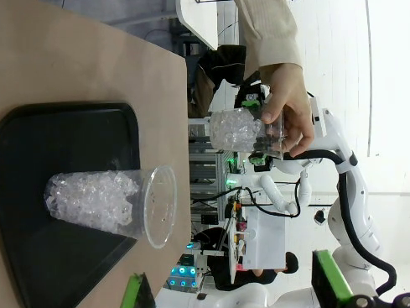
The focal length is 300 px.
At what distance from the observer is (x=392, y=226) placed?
152.43 inches

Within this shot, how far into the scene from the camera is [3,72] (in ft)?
0.862

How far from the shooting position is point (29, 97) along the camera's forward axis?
30.6 cm

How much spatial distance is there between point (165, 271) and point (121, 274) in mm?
257

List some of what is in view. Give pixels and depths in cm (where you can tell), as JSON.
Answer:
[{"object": "black tray", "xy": [62, 138], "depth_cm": 37.1}, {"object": "small clear cup", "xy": [232, 128]}, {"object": "iced cup", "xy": [111, 204], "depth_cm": 30.4}]

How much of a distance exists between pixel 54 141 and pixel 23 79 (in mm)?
92

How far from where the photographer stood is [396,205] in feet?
12.484

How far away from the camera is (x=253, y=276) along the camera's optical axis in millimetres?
2959

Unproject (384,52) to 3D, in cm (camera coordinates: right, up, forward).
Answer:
(240.9, 146.5, 349.4)

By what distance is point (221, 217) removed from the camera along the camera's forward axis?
8.397 feet

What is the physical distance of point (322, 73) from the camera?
3.751 m

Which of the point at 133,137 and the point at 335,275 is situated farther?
the point at 133,137

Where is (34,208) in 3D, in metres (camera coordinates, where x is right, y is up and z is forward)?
(-0.204, -0.059, 0.317)

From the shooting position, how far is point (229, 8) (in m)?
3.668

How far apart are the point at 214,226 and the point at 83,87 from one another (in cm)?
270.4

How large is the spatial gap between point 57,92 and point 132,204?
18.6 cm

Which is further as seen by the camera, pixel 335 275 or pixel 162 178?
pixel 162 178

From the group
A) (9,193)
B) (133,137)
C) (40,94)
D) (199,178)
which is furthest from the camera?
(199,178)
